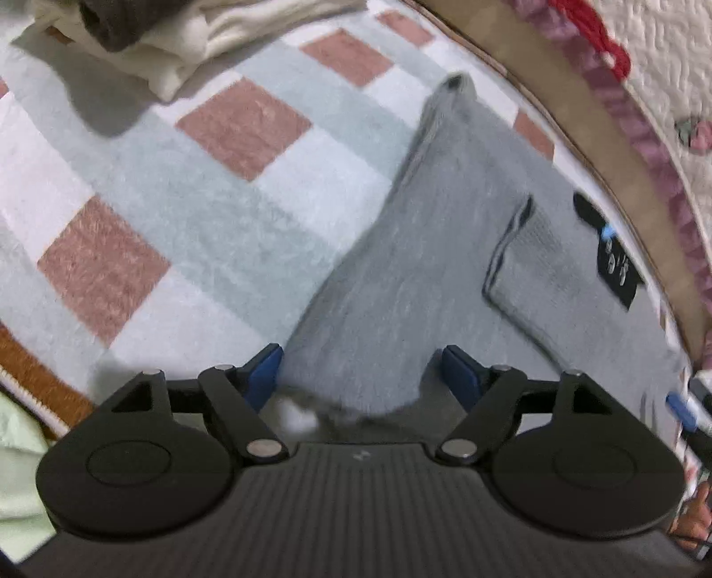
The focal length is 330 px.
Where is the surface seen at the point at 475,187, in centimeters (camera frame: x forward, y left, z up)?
(20.1, -7.4, 5.7)

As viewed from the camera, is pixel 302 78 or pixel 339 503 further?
pixel 302 78

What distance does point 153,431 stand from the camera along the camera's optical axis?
58 millimetres

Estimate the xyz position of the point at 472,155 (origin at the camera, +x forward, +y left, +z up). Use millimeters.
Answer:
(207, -76, 82)

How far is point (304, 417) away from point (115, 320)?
0.105m

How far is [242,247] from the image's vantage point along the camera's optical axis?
0.549 ft

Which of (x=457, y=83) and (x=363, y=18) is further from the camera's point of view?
(x=363, y=18)

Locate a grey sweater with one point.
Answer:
(422,266)

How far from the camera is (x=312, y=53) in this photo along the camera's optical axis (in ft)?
0.768

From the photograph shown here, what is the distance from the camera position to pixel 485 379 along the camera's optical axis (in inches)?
4.25

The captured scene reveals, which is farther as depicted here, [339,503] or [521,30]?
[521,30]

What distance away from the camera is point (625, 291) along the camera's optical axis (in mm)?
286

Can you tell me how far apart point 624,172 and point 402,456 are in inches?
21.92

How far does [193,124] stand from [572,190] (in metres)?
0.331

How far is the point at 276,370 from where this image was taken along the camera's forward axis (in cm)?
13.1

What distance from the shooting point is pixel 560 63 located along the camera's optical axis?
12.84 inches

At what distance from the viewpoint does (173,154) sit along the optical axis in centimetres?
16.4

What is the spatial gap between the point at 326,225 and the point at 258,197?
0.140 ft
